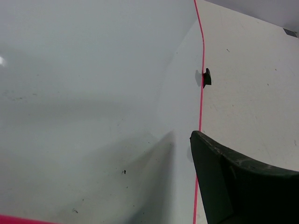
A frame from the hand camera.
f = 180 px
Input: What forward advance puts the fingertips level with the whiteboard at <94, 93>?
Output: Roughly 3.5 in.
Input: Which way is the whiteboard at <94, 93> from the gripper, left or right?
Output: Left.
